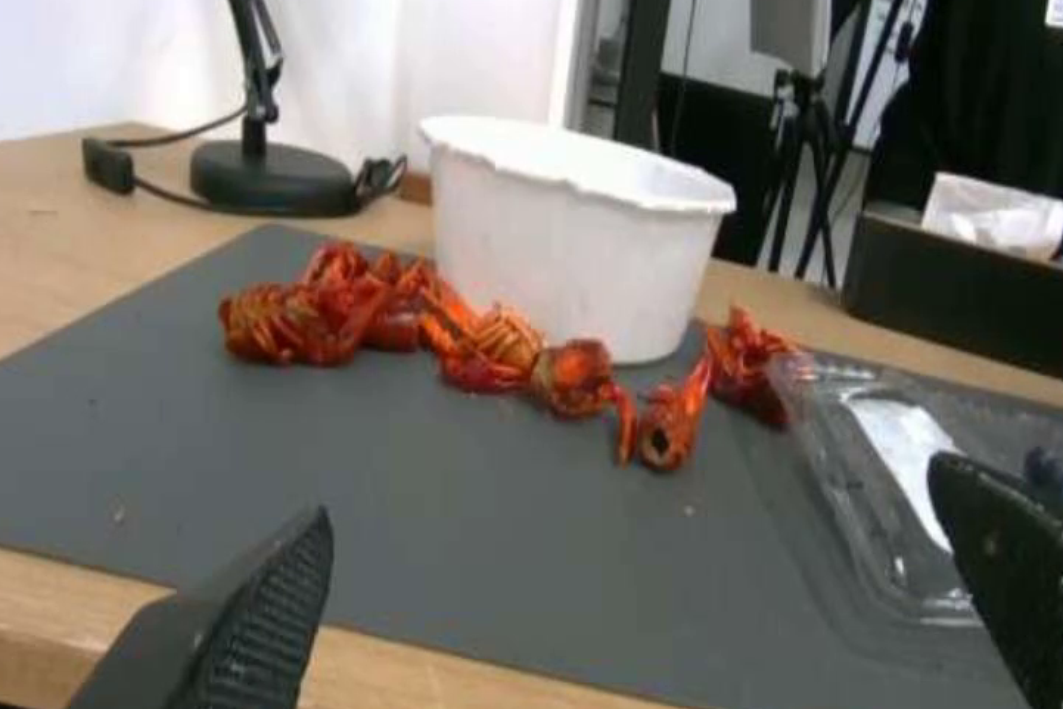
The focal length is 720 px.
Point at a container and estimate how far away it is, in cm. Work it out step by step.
Position in the image: (574, 230)
Edges: (434, 197), (701, 277)
Span in the image = √((701 - 434)² + (277 - 197)²) = 279 px
True span ≈ 18.5 cm
Depth = focal length × true span / span in the image = 720 × 18.5 / 279 = 47.7 cm
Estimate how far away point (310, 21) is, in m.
0.797
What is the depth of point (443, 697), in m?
0.228
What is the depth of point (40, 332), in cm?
38.0
